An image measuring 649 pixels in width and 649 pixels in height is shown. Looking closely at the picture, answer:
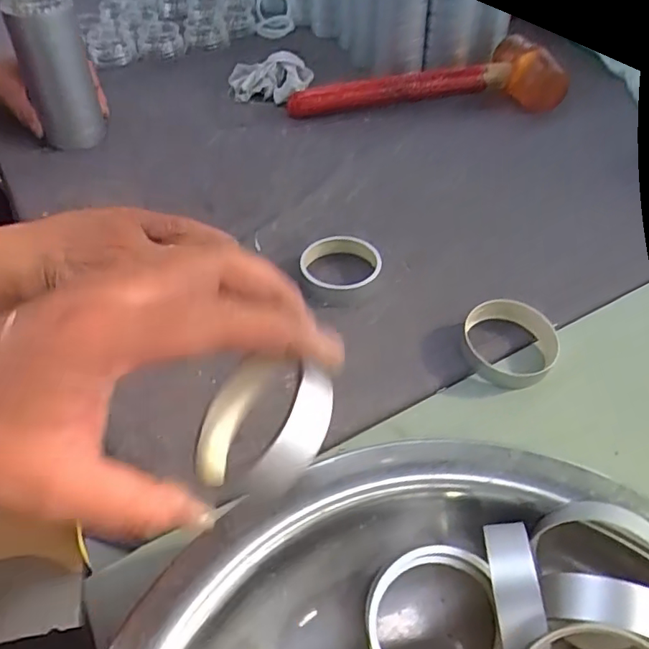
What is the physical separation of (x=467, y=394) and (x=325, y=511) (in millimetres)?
155

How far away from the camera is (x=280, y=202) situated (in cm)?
50.8

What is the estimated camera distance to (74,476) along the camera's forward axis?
19.4cm

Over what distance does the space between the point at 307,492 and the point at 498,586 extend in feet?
0.309

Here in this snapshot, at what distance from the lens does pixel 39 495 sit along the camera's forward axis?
0.628ft

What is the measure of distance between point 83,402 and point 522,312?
0.319 m

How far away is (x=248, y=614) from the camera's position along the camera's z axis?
25.8cm

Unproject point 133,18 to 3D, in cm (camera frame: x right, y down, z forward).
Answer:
(-25.4, -40.9, 75.3)

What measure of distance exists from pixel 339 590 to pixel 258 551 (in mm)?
50

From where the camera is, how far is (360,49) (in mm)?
702

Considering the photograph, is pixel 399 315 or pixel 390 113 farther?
pixel 390 113

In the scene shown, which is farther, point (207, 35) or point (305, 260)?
point (207, 35)

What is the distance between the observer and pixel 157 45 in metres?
0.735

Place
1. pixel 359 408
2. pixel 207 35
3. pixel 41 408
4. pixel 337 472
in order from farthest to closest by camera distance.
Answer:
pixel 207 35, pixel 359 408, pixel 337 472, pixel 41 408

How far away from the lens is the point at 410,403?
0.381 meters

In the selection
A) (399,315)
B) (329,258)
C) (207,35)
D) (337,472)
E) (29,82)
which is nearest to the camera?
(337,472)

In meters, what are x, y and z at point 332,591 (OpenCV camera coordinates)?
(0.004, 0.132, 0.278)

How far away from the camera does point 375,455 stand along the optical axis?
11.26 inches

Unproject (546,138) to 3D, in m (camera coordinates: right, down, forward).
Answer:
(0.231, -0.194, 0.587)

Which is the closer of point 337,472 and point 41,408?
point 41,408

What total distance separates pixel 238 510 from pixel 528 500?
0.461 feet

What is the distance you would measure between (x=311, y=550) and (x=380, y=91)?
1.608 ft

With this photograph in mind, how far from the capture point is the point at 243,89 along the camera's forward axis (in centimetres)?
63.8
